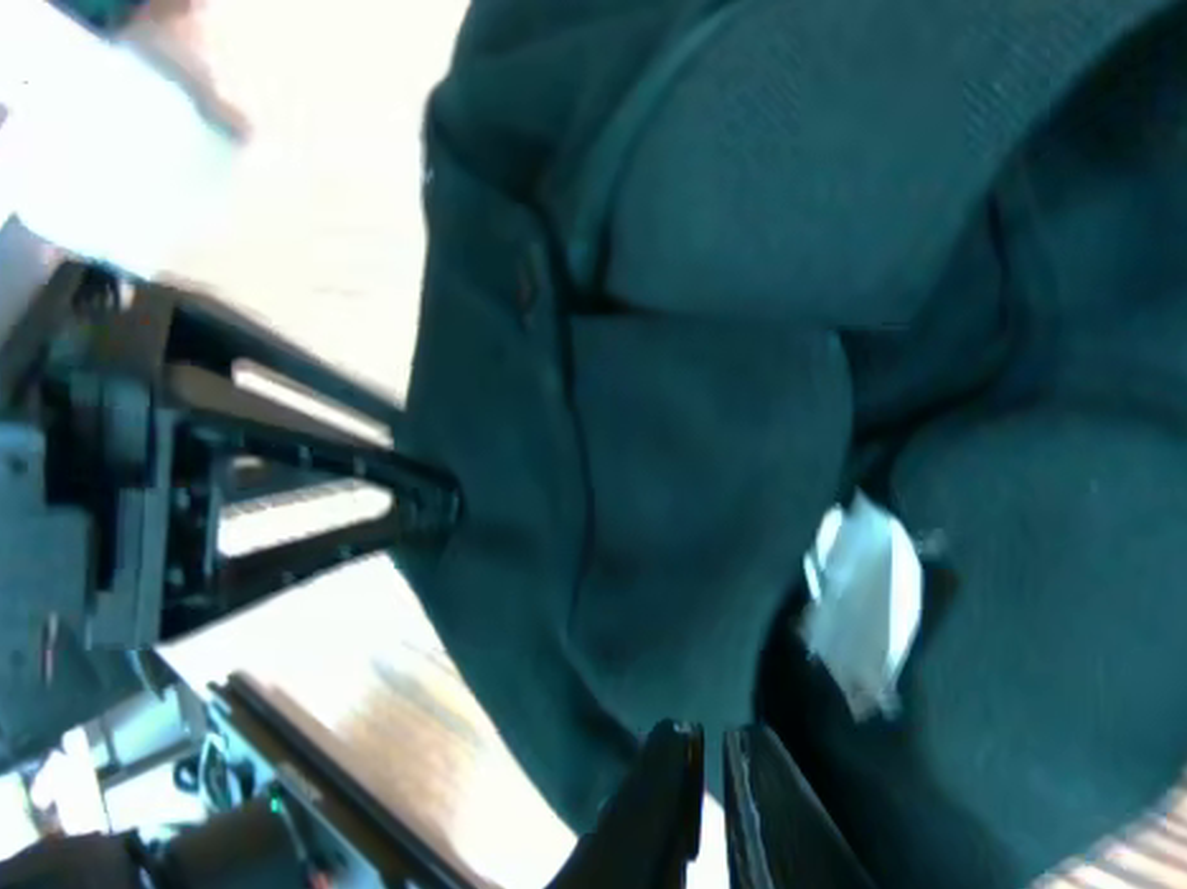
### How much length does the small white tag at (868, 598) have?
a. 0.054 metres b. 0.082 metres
a

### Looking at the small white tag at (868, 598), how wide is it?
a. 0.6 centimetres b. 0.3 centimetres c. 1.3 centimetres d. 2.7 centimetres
d

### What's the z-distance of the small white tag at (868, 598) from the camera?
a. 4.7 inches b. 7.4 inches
b

